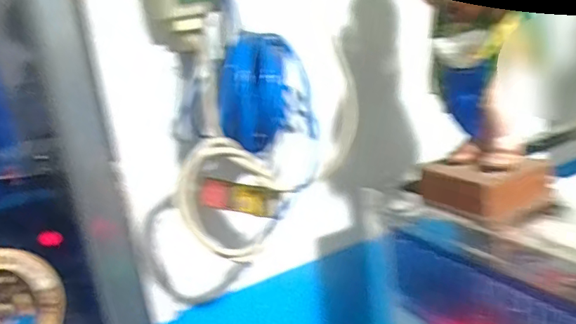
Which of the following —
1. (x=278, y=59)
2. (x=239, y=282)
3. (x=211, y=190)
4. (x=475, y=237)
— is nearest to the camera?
(x=475, y=237)

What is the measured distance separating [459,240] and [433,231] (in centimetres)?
3.7

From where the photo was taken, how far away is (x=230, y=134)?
0.624 metres

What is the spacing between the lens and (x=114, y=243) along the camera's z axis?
0.659 m

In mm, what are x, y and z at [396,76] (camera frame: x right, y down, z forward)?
(180, -143, 886)

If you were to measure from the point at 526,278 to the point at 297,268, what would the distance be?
0.402m

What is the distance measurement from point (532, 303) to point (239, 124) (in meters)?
0.352

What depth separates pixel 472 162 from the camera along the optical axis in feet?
2.079

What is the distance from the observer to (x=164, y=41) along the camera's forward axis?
2.191ft

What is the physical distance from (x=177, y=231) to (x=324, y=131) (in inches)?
10.58

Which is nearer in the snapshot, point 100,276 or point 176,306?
point 100,276

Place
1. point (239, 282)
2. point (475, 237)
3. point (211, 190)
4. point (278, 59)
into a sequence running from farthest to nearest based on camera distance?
1. point (239, 282)
2. point (211, 190)
3. point (278, 59)
4. point (475, 237)

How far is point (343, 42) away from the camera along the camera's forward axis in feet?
2.612

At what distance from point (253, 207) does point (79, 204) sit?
0.205 m

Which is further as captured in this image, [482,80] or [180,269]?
[180,269]

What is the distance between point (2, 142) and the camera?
1.407 m

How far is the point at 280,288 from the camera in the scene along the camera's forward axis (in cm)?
83.3

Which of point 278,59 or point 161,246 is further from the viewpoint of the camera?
point 161,246

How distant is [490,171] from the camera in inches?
24.57

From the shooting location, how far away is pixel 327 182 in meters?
0.826

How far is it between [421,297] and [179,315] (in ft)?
1.081

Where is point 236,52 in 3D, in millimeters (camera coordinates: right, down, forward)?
(-58, -122, 598)

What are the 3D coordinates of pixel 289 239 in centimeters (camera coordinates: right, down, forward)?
(0.3, 12.0, 82.3)
